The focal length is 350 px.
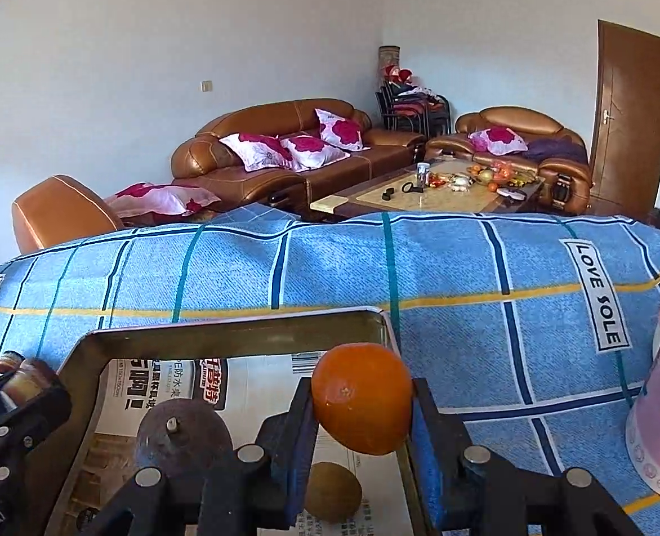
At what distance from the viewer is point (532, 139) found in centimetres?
274.9

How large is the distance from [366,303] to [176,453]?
0.490ft

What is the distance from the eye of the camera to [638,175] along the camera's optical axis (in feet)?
8.45

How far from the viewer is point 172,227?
0.29m

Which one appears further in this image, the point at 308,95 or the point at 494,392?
the point at 308,95

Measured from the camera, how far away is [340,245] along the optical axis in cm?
24.9

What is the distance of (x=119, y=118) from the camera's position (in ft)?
6.09

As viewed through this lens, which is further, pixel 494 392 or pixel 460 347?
pixel 460 347

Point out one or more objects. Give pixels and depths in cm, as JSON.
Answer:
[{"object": "orange", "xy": [362, 398], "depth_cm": 9.8}, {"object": "tin tray", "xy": [74, 361], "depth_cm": 17.1}]

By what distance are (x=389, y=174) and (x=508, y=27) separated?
9.475 ft

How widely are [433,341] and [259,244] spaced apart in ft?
0.49

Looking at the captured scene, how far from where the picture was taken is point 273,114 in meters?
2.58

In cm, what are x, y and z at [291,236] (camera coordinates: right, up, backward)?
(-2.9, 2.4, -26.4)

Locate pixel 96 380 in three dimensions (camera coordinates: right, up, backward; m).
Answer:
(-0.167, -0.074, -0.194)

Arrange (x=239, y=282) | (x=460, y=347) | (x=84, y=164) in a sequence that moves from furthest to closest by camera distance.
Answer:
(x=84, y=164) > (x=239, y=282) > (x=460, y=347)

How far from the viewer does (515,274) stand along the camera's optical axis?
21.4 centimetres

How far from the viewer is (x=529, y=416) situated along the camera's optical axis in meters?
0.16

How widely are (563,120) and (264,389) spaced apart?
13.313ft
